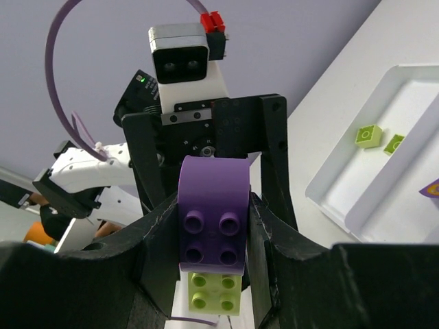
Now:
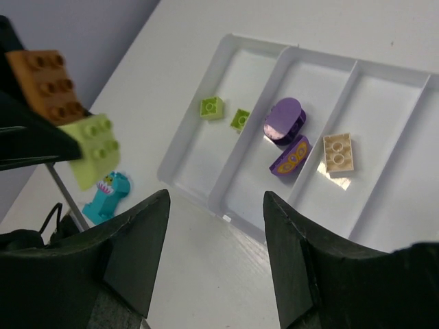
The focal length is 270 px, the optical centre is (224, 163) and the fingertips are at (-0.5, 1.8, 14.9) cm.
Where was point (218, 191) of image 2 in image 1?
[358, 214]
